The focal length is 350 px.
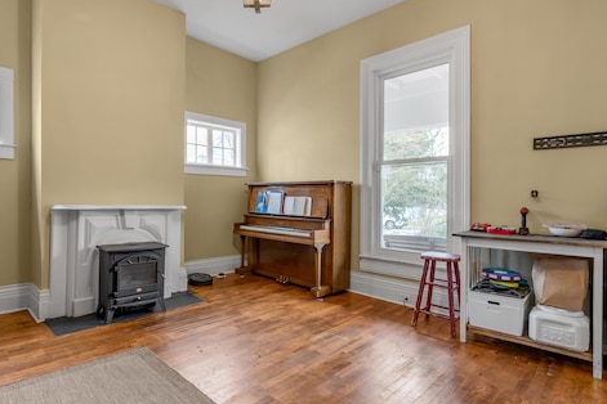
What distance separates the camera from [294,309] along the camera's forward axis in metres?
3.39

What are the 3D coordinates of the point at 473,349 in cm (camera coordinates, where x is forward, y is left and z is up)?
(273, -123, -109)

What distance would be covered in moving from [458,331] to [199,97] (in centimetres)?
398

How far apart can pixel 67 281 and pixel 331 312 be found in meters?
2.46

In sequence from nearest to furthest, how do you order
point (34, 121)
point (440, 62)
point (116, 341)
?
point (116, 341), point (34, 121), point (440, 62)

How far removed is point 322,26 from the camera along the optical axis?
4303mm

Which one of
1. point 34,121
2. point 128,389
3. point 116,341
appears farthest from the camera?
point 34,121

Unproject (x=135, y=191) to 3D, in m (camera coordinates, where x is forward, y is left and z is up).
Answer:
(3.46, 1.77, 0.11)

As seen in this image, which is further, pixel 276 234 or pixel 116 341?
pixel 276 234

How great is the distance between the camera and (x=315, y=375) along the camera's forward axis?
85.1 inches

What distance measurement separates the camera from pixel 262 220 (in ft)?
15.0

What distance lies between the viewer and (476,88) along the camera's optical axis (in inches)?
134

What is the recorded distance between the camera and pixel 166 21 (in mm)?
3699

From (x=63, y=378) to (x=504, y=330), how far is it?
118 inches

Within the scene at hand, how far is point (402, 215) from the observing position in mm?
3905

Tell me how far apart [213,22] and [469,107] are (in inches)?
118

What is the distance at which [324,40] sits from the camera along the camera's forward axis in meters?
4.50

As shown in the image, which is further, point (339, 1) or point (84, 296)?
point (339, 1)

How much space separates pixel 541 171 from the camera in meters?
3.09

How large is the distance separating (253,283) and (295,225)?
922 millimetres

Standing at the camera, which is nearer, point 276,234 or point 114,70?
point 114,70

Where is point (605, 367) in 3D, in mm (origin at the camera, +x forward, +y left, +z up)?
(2535, -1943, -1089)

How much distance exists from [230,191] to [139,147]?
166cm
